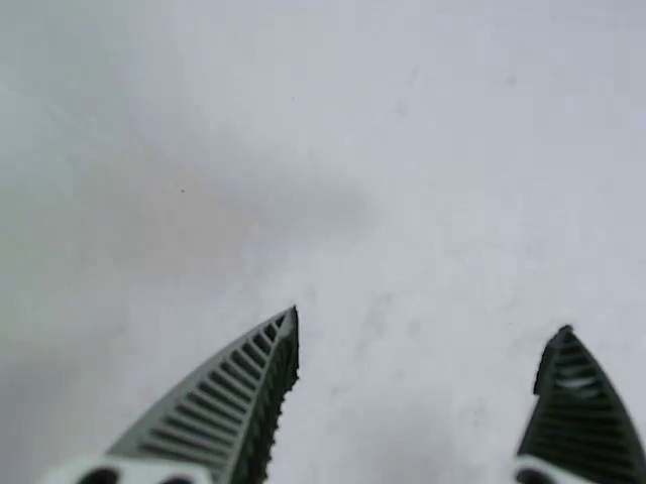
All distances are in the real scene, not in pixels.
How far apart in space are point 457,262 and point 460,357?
37 millimetres

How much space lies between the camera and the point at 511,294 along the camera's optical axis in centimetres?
18.6

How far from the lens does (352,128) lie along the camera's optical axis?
0.18 metres

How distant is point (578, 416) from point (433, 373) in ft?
0.29

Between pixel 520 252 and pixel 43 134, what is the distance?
0.19 meters

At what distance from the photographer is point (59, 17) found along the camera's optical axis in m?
0.17

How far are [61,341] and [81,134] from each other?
0.07m

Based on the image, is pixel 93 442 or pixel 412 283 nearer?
pixel 93 442

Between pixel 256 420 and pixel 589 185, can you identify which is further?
pixel 589 185

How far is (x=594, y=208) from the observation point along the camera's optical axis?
0.20 m

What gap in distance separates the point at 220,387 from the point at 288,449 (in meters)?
0.08

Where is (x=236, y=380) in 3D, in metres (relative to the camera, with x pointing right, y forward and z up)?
(-0.016, 0.097, -0.030)

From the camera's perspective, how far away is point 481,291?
184mm

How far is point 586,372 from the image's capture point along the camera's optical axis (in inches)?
3.78

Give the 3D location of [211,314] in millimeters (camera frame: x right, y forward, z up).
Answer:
(-36, 164, -28)

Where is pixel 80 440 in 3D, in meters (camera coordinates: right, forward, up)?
(-0.077, 0.152, -0.067)

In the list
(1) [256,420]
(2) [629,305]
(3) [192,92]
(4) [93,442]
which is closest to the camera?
(1) [256,420]

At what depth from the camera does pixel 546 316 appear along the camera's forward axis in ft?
0.62

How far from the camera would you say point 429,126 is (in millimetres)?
189

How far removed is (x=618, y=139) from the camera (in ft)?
0.68

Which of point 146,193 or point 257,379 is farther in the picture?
point 146,193

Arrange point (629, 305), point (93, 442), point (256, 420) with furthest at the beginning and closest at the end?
1. point (629, 305)
2. point (93, 442)
3. point (256, 420)

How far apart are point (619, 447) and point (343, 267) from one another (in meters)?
0.11
